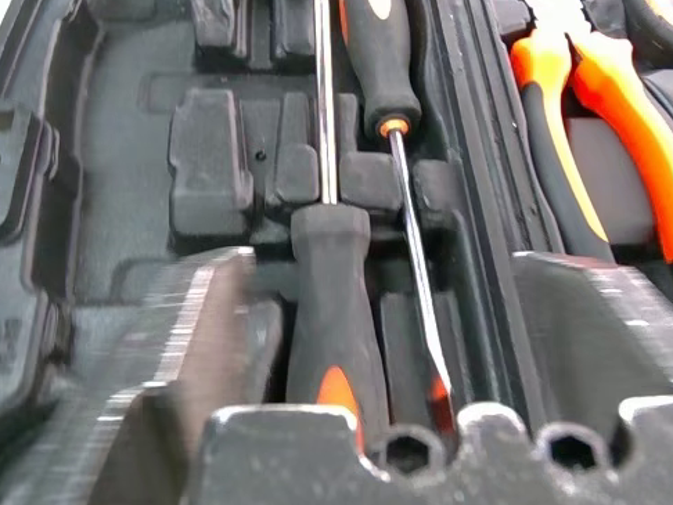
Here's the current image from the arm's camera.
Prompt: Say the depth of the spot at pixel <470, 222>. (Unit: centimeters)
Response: 15.6 centimeters

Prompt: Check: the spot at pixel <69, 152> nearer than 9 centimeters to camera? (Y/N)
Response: N

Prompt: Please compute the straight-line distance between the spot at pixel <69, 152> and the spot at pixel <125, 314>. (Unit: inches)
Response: 2.4 inches

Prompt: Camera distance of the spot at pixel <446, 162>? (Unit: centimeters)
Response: 16.8 centimeters

